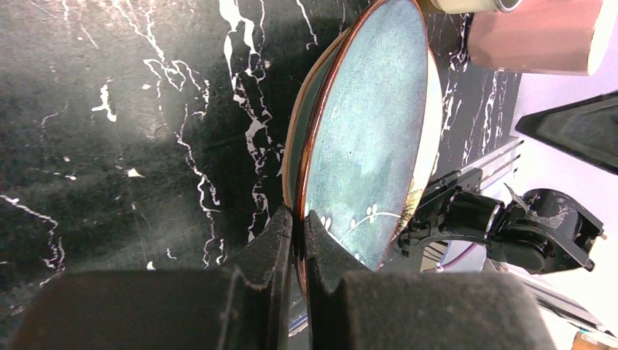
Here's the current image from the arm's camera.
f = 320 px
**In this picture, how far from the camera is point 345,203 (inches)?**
8

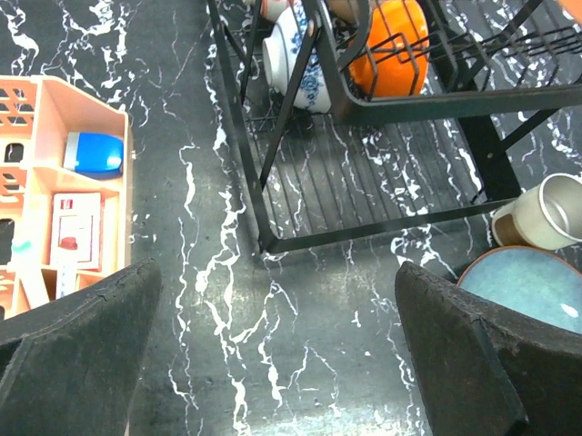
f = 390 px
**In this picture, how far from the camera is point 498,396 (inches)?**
3

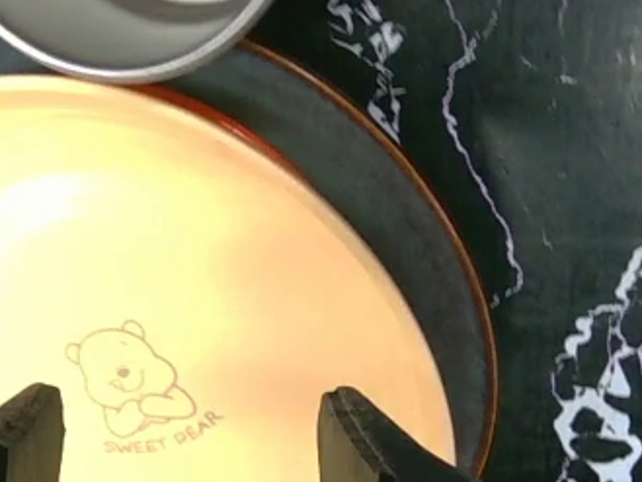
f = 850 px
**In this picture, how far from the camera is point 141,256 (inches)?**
9

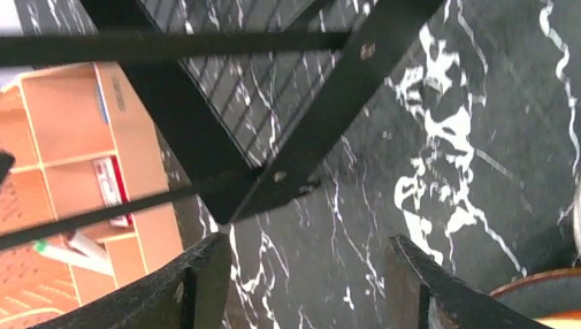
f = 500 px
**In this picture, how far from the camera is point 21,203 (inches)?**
27

